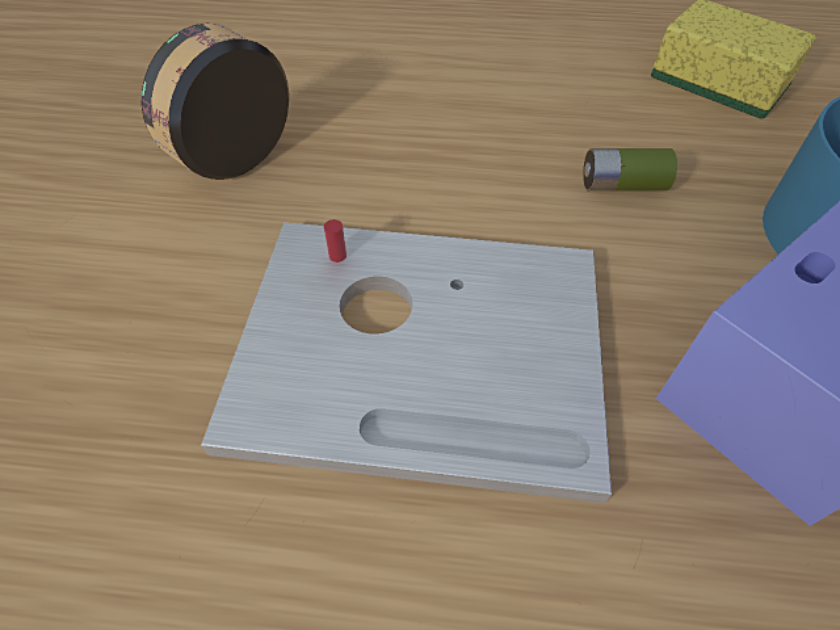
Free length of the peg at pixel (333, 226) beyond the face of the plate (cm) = 2.3 centimetres
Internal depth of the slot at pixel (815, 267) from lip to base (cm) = 1.4 centimetres
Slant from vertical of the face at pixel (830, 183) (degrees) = 1°
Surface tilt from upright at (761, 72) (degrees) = 0°
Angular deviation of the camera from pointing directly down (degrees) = 37°
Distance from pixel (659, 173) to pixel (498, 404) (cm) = 18.8 centimetres
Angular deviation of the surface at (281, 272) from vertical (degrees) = 90°
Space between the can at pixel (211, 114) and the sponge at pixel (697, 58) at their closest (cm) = 27.3 centimetres
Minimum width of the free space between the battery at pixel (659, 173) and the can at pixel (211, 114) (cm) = 19.2 centimetres
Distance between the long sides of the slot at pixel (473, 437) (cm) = 1.8 centimetres
